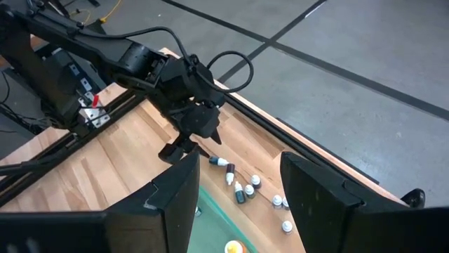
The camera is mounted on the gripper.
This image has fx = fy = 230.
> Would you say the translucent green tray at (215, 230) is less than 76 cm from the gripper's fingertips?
Yes.
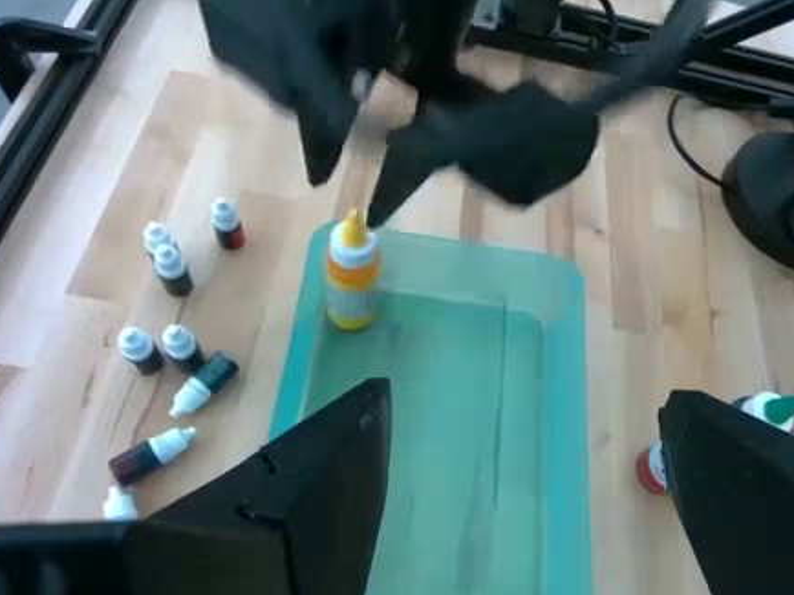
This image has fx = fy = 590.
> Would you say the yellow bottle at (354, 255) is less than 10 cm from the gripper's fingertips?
No.
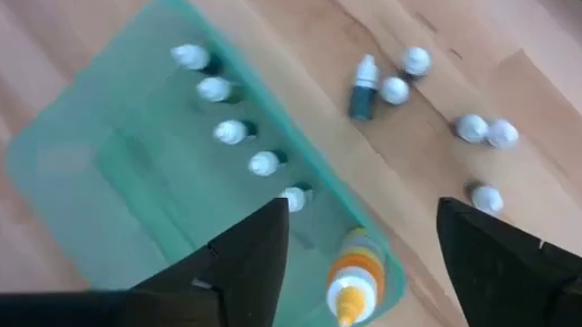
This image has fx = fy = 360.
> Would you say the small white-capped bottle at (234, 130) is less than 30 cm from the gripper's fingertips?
Yes.
